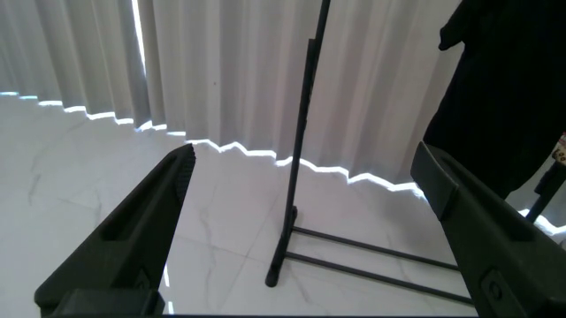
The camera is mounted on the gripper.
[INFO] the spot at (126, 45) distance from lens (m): 1.6
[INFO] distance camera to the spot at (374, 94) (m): 1.4
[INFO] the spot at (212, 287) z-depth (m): 1.0
